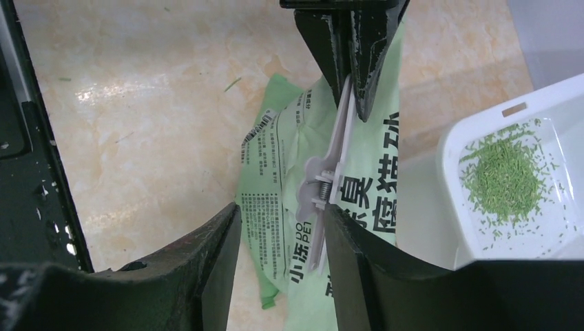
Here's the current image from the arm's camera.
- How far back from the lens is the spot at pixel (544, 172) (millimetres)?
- Approx. 501 mm
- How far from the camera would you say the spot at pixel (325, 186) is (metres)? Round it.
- Approx. 0.21 m
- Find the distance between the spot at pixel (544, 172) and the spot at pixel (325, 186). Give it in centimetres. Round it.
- Approx. 50 cm
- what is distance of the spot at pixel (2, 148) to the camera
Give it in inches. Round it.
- Approx. 11 in
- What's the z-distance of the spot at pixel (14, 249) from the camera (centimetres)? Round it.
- Approx. 27 cm
